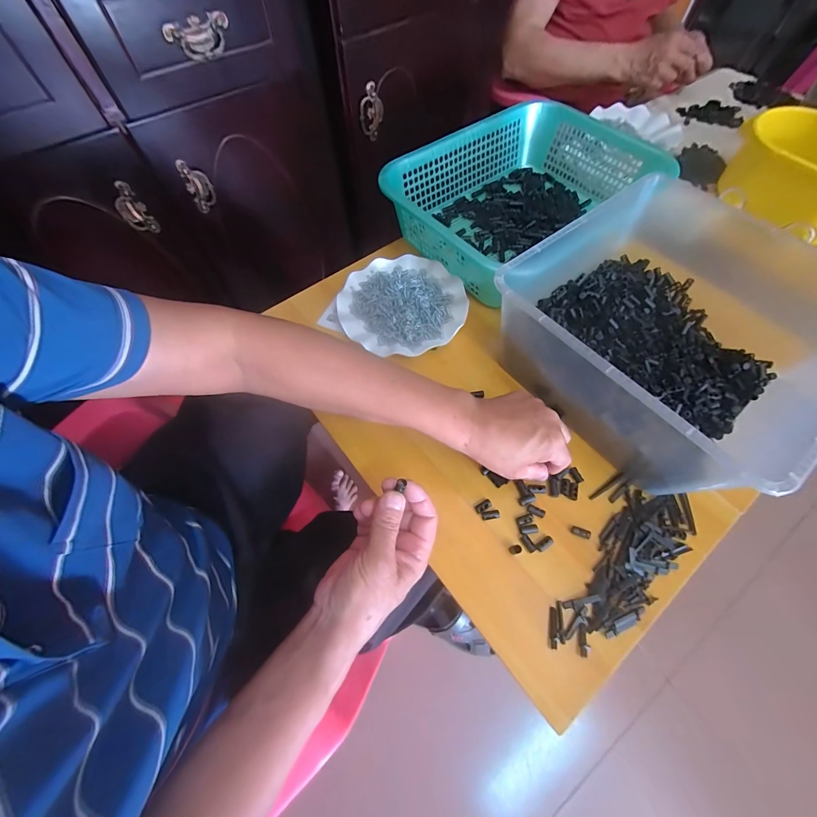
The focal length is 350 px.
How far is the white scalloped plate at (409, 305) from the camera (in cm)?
51.3
